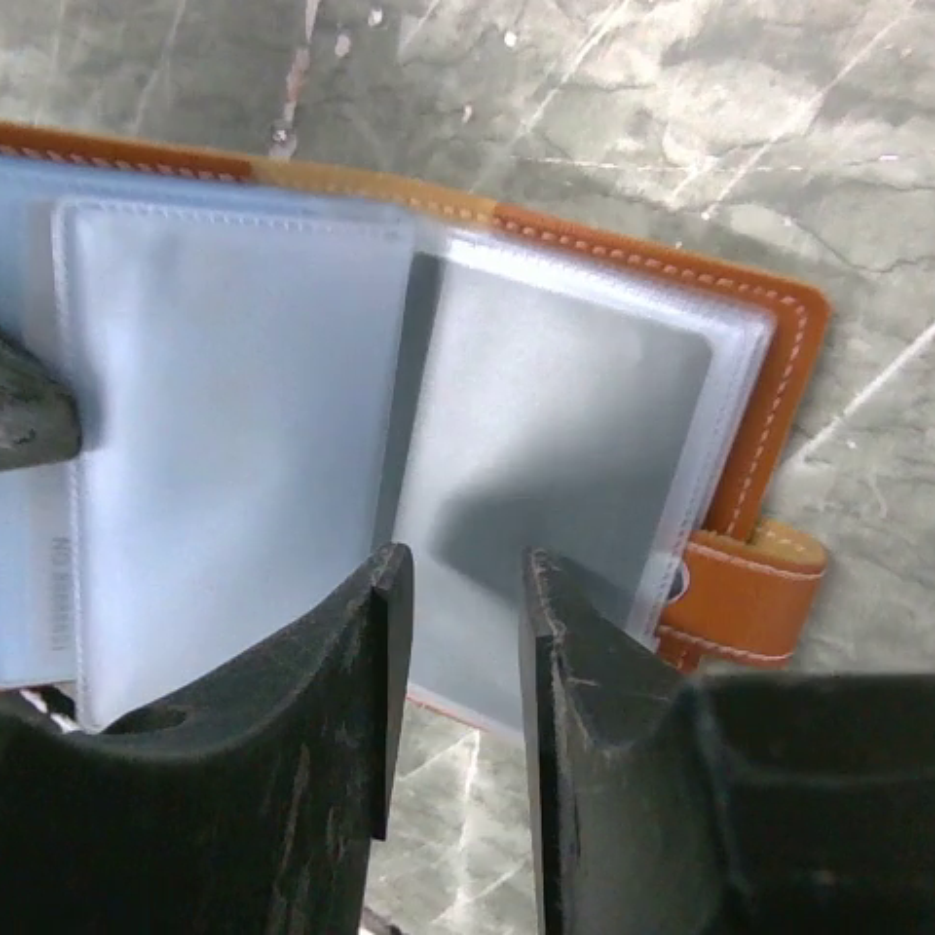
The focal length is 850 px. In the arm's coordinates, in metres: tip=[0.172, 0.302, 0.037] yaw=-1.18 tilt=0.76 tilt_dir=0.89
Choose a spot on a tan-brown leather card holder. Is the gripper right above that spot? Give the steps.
Tan-brown leather card holder: at (737, 614)
Where the gripper would land: (493, 549)
Gap right in the image ≈ 0.045 m
Gap up in the image ≈ -0.007 m
Image right, in the arm's axes = (cos(yaw), sin(yaw)) = (cos(-1.18), sin(-1.18)) = (0.381, -0.925)
Image up, in the arm's axes = (-sin(yaw), cos(yaw)) = (0.925, 0.381)
Move = gap right × image right + gap up × image up = 0.045 × (0.381, -0.925) + (-0.007) × (0.925, 0.381) = (0.011, -0.044) m
New position = tip + move = (0.172, 0.302) + (0.011, -0.044) = (0.183, 0.258) m
Distance to move = √(0.011² + (-0.044)²) = 0.045 m
Lined up (within 0.02 m)? 0.045 ≥ 0.02, so no
